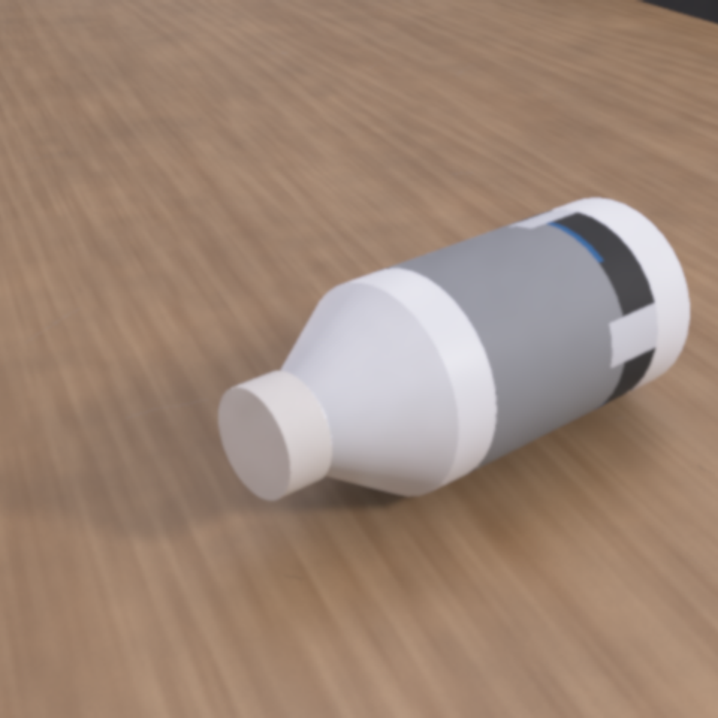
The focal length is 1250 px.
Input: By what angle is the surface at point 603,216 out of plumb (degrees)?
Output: 80
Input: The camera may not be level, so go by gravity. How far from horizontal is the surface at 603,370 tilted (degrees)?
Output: 85
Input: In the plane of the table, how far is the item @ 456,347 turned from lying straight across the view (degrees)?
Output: 41
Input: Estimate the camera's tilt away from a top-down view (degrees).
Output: 64
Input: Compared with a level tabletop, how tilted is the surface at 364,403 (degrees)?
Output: 65
